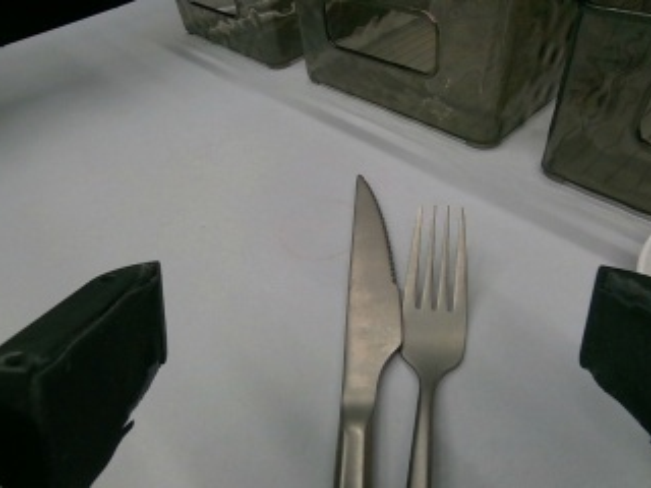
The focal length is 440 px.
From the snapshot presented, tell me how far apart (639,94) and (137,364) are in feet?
0.600

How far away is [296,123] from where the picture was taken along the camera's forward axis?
271 mm

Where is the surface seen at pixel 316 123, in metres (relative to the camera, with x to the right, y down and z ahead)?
(-0.006, -0.073, 0.267)

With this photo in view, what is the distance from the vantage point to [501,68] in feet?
0.648

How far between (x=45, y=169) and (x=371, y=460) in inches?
10.48

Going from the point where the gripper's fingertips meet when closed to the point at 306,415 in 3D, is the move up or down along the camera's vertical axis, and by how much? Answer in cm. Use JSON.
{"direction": "down", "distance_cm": 4.8}

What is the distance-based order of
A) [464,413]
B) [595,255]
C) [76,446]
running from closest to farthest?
[76,446], [464,413], [595,255]

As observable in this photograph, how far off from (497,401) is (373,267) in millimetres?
68

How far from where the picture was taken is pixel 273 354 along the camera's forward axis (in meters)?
0.163

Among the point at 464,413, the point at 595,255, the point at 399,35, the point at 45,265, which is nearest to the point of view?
the point at 464,413

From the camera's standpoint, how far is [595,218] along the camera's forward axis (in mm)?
184

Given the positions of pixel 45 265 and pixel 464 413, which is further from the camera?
pixel 45 265

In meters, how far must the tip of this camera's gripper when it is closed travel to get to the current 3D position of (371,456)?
0.060

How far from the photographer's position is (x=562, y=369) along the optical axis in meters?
0.143

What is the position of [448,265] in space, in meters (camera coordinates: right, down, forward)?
(0.050, 0.009, 0.179)

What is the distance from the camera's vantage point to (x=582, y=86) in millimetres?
171

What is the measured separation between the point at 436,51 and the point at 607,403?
165 millimetres

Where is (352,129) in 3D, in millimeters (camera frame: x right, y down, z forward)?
(16, -67, 256)

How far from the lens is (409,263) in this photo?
0.598 feet

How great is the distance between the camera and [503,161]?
217mm

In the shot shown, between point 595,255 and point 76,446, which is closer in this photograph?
point 76,446

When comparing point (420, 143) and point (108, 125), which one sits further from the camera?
point (108, 125)

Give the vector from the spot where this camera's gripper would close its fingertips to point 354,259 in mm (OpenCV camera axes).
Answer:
(3, -2, 75)

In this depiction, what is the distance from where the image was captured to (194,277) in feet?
0.644

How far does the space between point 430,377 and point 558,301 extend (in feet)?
0.187

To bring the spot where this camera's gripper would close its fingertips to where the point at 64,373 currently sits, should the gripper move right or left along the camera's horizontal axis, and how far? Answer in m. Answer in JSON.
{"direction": "left", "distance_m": 0.044}

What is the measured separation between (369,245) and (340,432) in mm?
80
